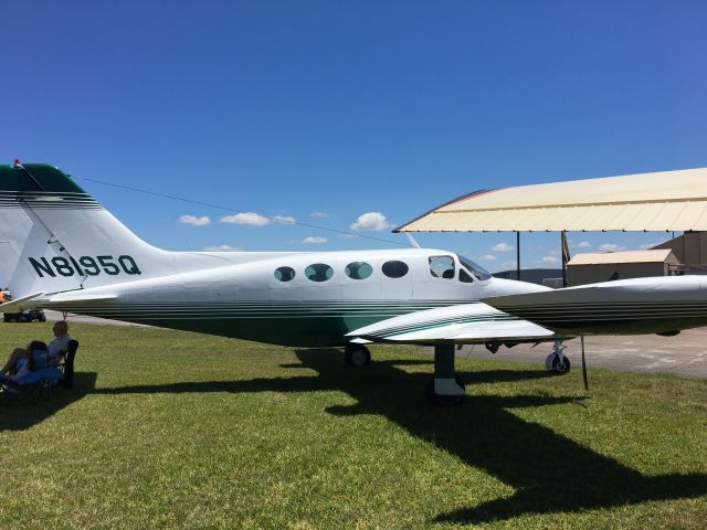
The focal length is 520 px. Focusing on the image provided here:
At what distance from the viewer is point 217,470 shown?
5535mm

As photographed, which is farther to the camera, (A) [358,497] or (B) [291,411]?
(B) [291,411]

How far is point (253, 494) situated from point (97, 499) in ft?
4.65

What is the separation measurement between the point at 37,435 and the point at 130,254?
14.3 ft

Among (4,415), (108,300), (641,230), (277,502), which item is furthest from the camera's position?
(108,300)

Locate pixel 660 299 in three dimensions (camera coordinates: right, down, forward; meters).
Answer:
(3.09, 0.35, 5.21)

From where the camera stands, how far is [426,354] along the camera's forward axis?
51.6ft

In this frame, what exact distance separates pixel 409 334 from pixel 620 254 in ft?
118

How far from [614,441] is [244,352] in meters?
11.8

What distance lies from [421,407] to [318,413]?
1.74 m

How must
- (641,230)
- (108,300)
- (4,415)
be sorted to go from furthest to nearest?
(108,300)
(4,415)
(641,230)

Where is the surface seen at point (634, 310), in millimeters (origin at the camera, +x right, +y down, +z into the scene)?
(2904, 474, 5328)

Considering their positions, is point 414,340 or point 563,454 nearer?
point 563,454

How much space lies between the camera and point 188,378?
11328 millimetres

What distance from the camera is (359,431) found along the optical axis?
705cm

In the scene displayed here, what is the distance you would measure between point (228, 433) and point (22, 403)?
3.99m

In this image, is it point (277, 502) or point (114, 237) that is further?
point (114, 237)

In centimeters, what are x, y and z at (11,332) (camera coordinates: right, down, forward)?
(-1526, 303, 2302)

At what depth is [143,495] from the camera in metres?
4.89

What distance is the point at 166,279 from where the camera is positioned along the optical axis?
10180 mm

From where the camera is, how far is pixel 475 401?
903cm

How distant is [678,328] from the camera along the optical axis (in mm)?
5645

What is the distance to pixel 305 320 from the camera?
413 inches
